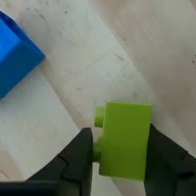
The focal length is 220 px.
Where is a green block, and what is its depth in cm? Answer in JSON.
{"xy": [123, 140], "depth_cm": 9.0}
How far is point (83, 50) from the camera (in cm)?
12.5
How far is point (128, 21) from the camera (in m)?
0.122
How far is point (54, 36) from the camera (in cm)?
12.7
